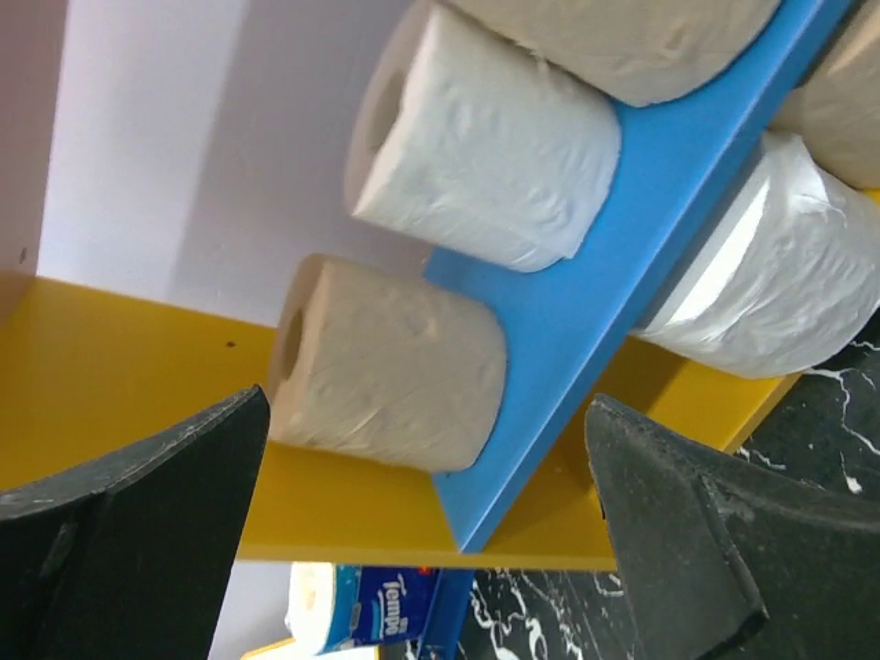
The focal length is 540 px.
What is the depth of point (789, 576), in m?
0.064
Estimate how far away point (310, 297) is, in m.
0.277
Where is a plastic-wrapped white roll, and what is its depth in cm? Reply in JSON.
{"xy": [387, 371], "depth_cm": 25.9}
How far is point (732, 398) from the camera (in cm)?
31.6
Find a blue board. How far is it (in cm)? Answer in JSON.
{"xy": [567, 315], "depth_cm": 25.7}
